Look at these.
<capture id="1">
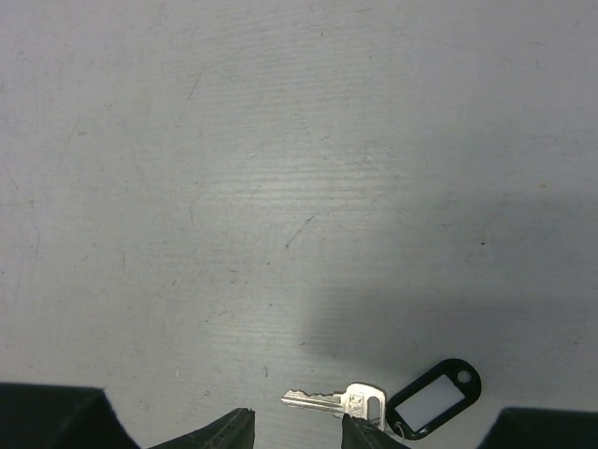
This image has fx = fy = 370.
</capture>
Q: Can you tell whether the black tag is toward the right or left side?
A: right
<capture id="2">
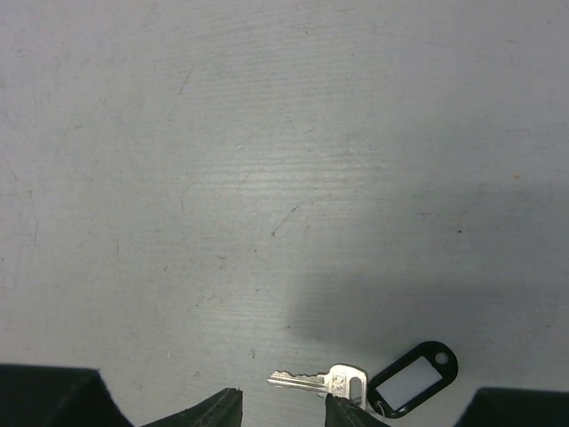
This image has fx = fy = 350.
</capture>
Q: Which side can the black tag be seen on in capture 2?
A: right
